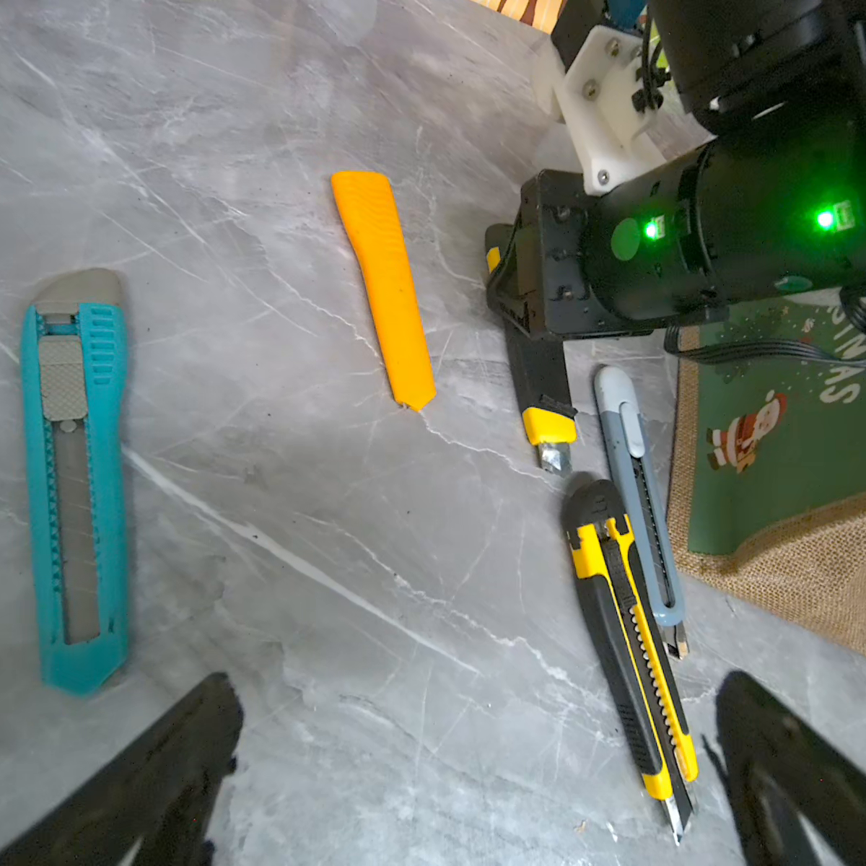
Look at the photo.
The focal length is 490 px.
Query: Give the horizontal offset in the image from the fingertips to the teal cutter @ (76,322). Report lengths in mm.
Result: It's 165 millimeters left.
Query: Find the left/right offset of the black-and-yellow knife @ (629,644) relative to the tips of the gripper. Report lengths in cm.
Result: For the black-and-yellow knife @ (629,644): 7.9 centimeters right.
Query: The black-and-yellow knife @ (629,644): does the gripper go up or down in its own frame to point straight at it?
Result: Shift down.
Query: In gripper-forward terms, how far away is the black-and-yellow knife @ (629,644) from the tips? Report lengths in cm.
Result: Around 11.1 centimeters forward.
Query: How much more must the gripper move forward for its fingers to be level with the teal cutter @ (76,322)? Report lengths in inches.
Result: Approximately 5.3 inches.
